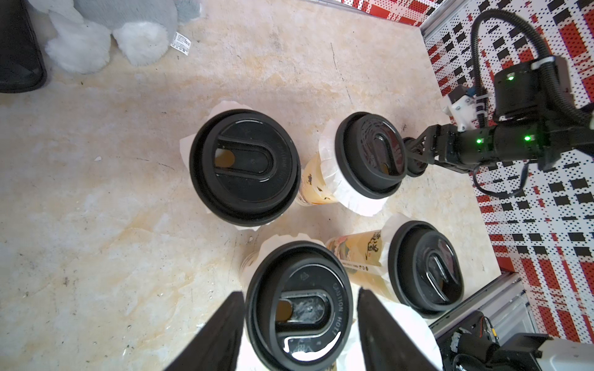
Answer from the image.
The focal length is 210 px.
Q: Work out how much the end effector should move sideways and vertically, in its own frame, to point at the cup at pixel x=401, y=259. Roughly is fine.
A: Shift 4 inches to the right and 3 inches down.
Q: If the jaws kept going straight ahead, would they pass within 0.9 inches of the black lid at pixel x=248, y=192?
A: No.
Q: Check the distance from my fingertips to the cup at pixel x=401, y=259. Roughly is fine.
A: 6 inches.
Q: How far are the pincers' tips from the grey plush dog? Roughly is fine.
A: Around 15 inches, I'd say.
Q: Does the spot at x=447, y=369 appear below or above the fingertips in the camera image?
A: In the camera image, the spot at x=447, y=369 is below the fingertips.
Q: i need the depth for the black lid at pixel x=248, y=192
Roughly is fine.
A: Approximately 6 inches.
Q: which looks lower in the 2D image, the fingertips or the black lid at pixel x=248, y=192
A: In the 2D image, the fingertips appear lower than the black lid at pixel x=248, y=192.
